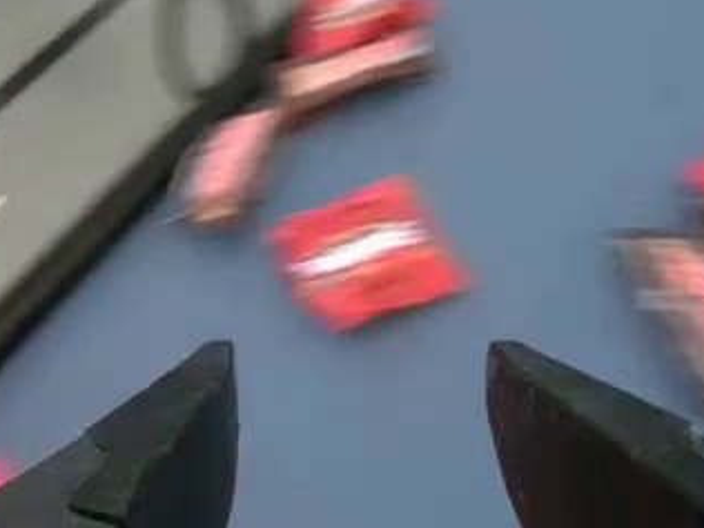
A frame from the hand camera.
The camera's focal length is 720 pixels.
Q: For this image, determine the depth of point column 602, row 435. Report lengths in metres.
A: About 0.075 metres
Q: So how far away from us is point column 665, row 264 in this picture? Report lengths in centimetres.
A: About 33.6 centimetres
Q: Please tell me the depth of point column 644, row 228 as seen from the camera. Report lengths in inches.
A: About 14.5 inches
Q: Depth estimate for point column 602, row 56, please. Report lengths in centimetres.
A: About 43.0 centimetres
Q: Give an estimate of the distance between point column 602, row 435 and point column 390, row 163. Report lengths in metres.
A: About 0.331 metres
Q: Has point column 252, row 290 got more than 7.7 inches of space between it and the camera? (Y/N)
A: Y
